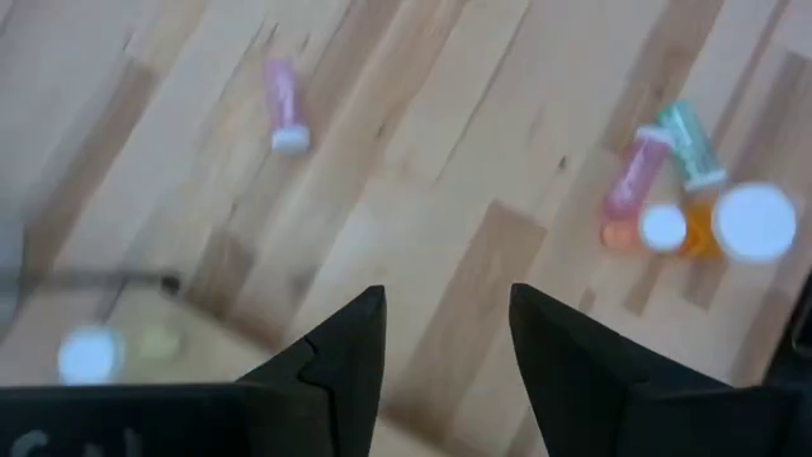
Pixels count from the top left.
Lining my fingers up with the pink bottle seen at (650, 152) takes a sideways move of 15.9 cm right.
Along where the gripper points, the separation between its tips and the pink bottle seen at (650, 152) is 19.4 cm.
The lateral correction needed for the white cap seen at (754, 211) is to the right.
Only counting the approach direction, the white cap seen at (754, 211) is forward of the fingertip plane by 13.0 cm.
